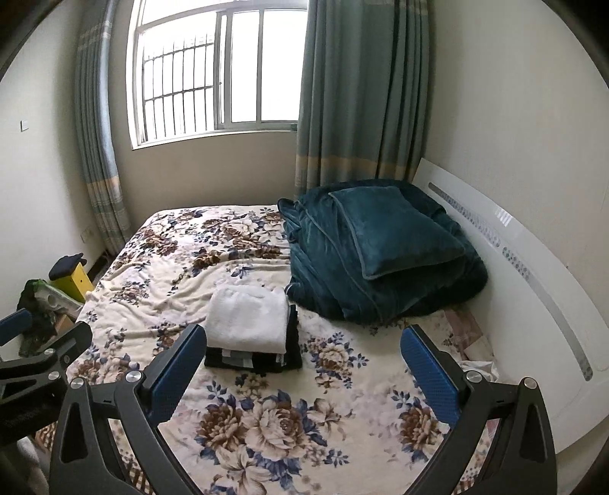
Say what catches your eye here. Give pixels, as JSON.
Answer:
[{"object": "white headboard", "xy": [514, 259]}]

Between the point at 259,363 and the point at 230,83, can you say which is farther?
the point at 230,83

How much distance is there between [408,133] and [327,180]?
65.8cm

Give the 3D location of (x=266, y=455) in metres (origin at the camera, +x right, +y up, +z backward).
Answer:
(-0.091, -0.489, -0.432)

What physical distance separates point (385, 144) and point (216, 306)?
1366mm

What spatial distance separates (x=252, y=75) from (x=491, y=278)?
1.815 meters

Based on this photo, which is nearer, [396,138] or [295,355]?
[295,355]

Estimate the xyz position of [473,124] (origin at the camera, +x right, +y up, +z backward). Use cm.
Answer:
(88.2, 70.5, -80.1)

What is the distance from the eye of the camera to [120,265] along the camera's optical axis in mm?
984

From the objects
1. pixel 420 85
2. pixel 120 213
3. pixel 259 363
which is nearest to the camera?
pixel 259 363

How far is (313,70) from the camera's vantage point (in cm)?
102.4

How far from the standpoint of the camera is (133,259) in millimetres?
1004

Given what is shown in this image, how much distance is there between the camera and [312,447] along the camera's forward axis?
461 millimetres

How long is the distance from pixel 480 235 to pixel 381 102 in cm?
98.7

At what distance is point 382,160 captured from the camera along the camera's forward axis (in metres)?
1.386

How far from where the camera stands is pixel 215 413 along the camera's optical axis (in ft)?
1.674

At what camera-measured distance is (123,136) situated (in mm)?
1222

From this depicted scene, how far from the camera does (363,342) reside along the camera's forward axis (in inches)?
29.19
